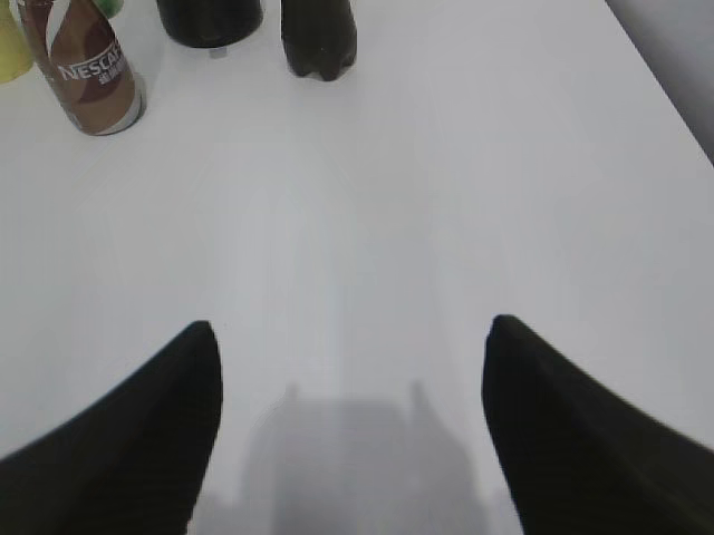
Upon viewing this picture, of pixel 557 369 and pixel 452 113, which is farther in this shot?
pixel 452 113

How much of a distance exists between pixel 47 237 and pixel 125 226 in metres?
0.050

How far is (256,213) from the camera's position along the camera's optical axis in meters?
0.360

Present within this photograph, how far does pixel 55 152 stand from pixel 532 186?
0.341 metres

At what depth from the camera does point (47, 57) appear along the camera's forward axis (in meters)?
0.348

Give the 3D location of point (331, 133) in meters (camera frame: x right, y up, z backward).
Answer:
(-0.020, 0.084, -0.402)

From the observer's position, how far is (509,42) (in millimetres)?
453

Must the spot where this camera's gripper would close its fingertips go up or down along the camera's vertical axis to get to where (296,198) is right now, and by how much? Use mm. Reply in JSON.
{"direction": "up", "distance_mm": 58}

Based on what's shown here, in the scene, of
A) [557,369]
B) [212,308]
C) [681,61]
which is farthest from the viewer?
[681,61]

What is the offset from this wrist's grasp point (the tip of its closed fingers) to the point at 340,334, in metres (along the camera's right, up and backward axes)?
(-0.009, -0.024, -0.184)

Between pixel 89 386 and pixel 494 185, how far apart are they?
10.63 inches

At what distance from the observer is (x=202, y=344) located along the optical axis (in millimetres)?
107

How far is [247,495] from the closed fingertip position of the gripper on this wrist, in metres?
0.174

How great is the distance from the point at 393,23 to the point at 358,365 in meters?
0.318

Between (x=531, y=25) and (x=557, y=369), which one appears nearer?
(x=557, y=369)

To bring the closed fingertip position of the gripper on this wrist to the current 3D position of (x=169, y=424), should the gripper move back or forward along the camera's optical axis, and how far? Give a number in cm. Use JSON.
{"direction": "back", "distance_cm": 2.9}

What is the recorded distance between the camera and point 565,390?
87 mm

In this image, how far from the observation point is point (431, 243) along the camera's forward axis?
1.112 feet

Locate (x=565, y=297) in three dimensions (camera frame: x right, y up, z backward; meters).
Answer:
(0.117, -0.028, -0.313)

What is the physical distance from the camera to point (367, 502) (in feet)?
0.839

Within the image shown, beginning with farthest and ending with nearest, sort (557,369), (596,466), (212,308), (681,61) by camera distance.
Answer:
(681,61), (212,308), (557,369), (596,466)

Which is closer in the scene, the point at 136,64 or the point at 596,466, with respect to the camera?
the point at 596,466

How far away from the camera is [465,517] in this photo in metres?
0.250

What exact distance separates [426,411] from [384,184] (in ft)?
0.514

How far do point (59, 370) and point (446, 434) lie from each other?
21.0 cm

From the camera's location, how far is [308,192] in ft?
1.211

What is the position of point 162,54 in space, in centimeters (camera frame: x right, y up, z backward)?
(-16.8, 16.5, -46.9)
